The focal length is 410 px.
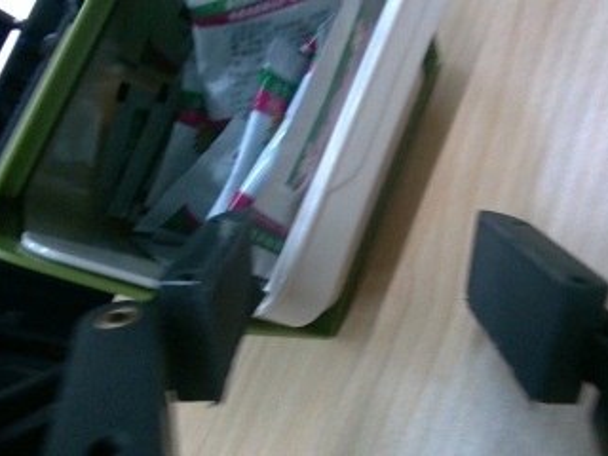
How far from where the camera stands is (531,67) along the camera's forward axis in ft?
0.502

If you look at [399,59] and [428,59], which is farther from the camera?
[428,59]

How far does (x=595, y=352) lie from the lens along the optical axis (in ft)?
0.218

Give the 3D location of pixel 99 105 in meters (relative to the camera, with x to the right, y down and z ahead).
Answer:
(-0.065, -0.039, 0.134)

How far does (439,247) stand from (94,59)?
131 millimetres

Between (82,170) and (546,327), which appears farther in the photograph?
(82,170)

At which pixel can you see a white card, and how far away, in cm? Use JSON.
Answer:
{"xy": [350, 162], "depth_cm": 12.4}

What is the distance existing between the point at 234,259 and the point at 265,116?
6.5 cm

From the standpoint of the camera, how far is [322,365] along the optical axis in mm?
179

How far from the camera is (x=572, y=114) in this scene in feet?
0.439

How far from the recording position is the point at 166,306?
7.2 centimetres

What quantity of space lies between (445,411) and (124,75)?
153mm

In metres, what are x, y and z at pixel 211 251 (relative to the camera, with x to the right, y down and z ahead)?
(-0.018, 0.005, 0.083)

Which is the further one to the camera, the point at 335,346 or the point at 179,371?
the point at 335,346

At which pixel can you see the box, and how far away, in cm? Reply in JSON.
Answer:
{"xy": [12, 166], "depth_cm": 11.1}

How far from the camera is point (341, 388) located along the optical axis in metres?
0.166

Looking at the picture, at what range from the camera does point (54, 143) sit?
0.397 feet

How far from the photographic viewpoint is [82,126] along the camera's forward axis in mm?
130

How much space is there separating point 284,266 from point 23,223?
0.072 m
